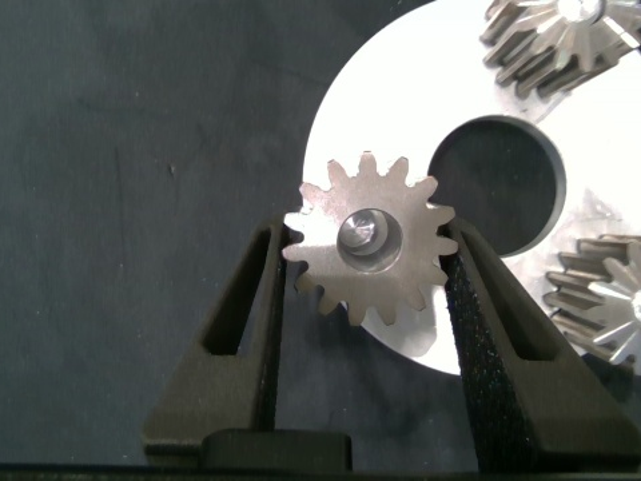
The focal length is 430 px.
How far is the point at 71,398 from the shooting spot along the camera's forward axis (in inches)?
6.51

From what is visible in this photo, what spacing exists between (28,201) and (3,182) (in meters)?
0.012

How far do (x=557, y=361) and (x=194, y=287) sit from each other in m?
0.125

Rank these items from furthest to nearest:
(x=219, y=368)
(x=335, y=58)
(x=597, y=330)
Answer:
(x=335, y=58)
(x=597, y=330)
(x=219, y=368)

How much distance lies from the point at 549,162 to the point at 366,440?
126 mm

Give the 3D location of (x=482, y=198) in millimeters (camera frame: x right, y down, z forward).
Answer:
(61, -16, 162)

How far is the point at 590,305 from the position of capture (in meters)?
0.133

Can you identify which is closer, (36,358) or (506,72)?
(506,72)

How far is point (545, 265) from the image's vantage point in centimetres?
15.4

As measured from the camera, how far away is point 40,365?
0.165 m

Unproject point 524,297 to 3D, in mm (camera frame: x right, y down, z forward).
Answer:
(42, 12, 89)

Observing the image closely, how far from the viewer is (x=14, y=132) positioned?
16.2cm

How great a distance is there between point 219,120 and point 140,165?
34 millimetres

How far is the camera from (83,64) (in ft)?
0.527

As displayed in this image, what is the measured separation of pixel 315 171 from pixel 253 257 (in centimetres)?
6.1

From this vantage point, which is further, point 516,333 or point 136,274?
point 136,274

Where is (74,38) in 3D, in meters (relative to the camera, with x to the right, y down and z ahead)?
(-0.091, -0.075, 0.160)

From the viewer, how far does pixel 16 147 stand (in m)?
0.162

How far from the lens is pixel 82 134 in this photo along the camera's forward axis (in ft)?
0.529

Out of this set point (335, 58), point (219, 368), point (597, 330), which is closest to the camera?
point (219, 368)

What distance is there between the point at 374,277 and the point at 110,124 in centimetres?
11.9

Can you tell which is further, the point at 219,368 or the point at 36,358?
the point at 36,358

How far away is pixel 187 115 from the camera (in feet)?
0.527
